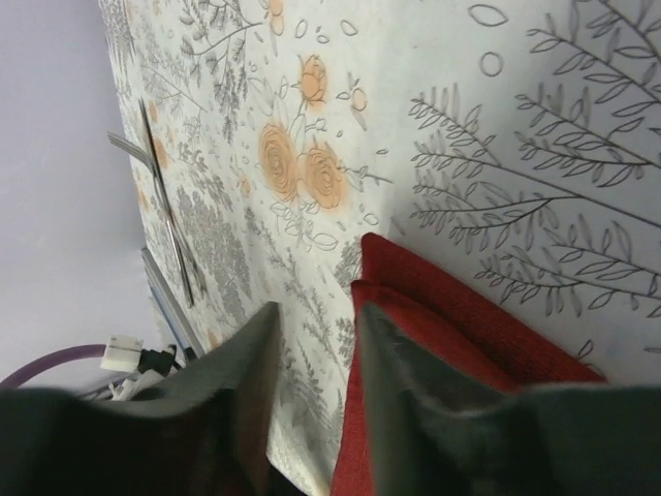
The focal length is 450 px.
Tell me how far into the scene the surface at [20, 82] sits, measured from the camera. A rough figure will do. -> 49 centimetres
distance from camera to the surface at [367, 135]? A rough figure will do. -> 16 centimetres
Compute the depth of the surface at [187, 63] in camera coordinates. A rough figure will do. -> 29 centimetres
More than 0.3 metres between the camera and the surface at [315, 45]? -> No
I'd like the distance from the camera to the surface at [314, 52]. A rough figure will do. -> 17 centimetres
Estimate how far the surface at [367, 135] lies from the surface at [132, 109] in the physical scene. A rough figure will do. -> 39 centimetres
